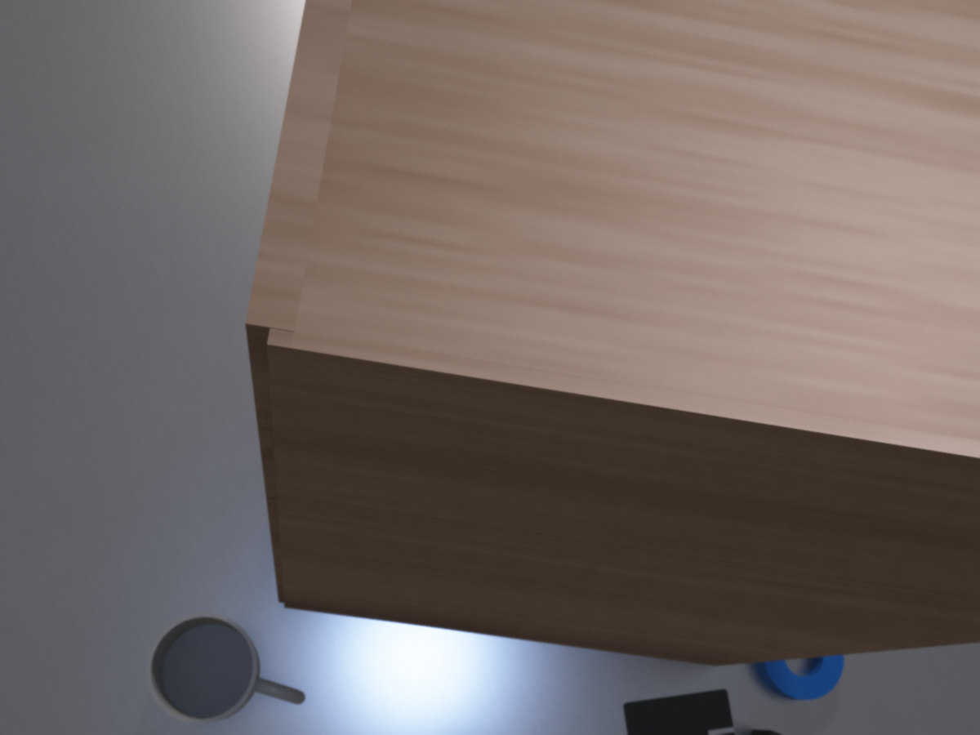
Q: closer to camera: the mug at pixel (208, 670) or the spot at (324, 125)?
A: The spot at (324, 125).
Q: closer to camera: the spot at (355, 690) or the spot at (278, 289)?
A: The spot at (278, 289).
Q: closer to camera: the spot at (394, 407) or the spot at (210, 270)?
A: The spot at (394, 407).
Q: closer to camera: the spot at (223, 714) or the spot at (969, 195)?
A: The spot at (969, 195).
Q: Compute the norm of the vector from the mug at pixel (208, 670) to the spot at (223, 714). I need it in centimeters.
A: 8.9 centimeters.
